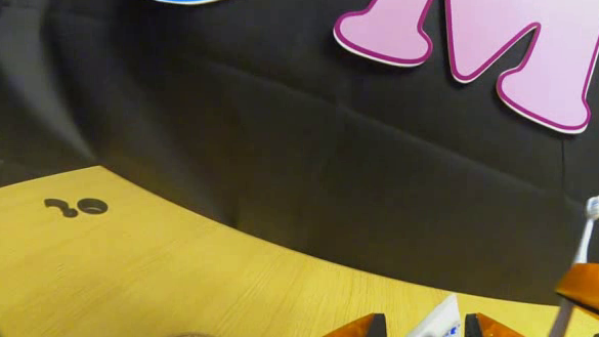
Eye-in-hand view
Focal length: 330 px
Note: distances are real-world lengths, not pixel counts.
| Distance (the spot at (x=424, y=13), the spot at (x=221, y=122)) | 12.2 inches. |
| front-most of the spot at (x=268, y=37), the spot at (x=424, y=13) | The spot at (x=424, y=13). |
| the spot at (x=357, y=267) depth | 19.9 inches. |
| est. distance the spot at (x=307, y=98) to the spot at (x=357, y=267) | 12.1 inches. |
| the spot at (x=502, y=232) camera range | 15.6 inches. |
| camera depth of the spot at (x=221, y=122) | 18.0 inches. |
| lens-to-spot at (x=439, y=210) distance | 16.2 inches. |
